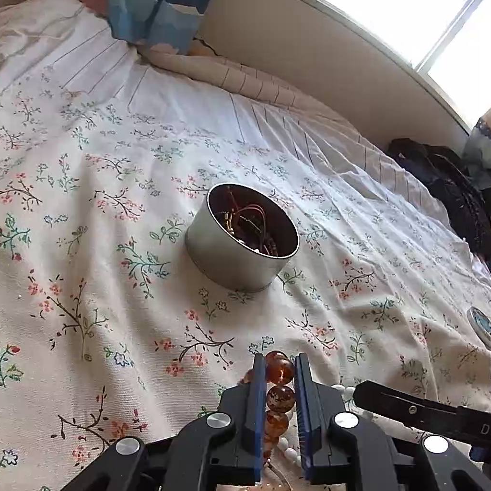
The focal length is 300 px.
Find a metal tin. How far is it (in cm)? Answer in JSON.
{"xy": [223, 259], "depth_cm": 24.0}
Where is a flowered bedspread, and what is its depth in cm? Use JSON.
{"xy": [58, 321], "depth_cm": 15.7}
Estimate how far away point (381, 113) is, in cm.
101.6
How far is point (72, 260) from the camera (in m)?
0.188
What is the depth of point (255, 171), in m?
0.440
